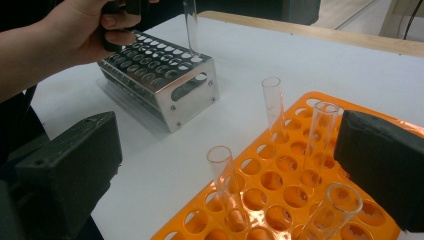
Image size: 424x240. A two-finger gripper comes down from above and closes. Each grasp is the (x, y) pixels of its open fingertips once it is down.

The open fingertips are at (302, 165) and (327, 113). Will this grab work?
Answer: Yes

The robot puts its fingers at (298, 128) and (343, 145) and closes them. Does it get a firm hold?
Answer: Yes

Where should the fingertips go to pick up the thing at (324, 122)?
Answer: [[292, 136], [347, 145]]

